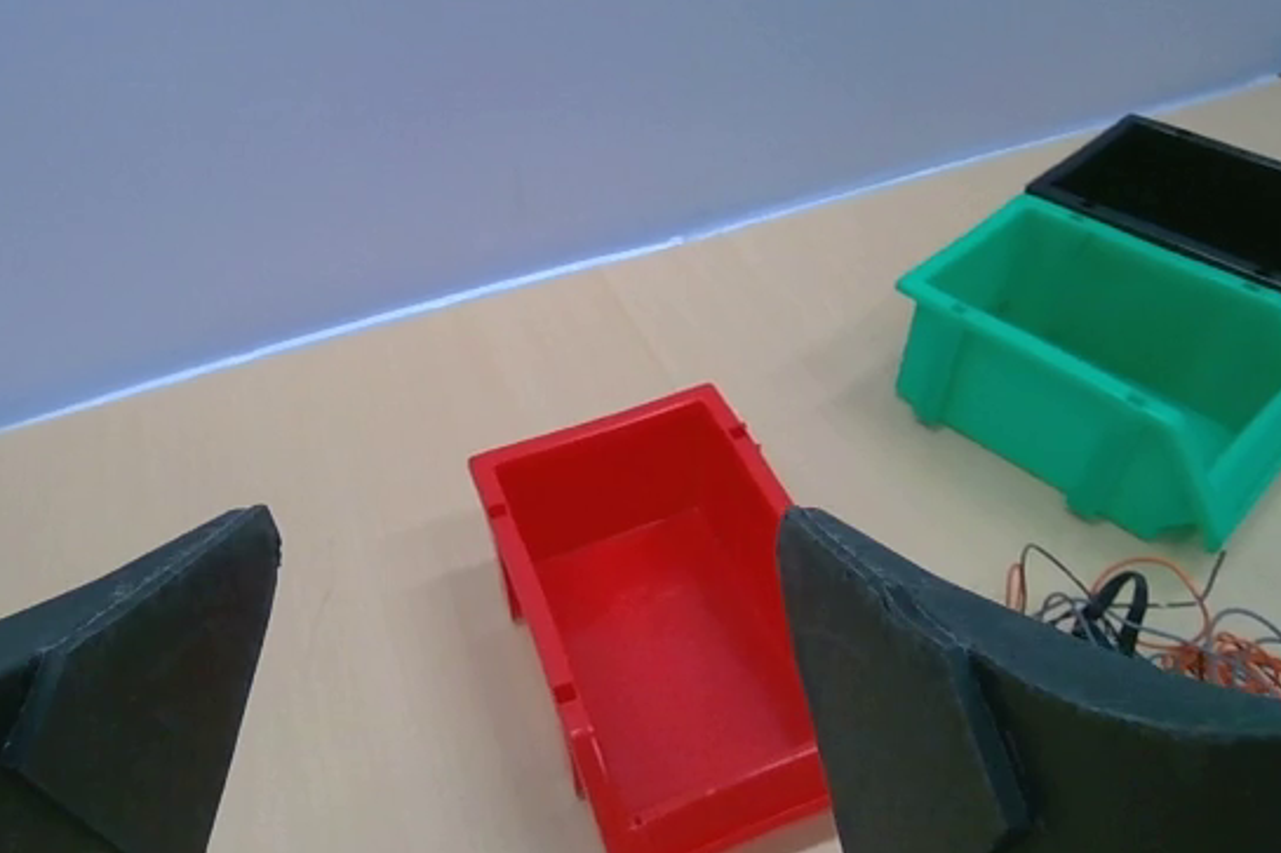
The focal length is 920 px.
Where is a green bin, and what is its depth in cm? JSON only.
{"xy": [1143, 412], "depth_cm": 39.1}
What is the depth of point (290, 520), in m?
0.491
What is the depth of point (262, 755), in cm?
39.8
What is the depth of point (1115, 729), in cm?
6.1
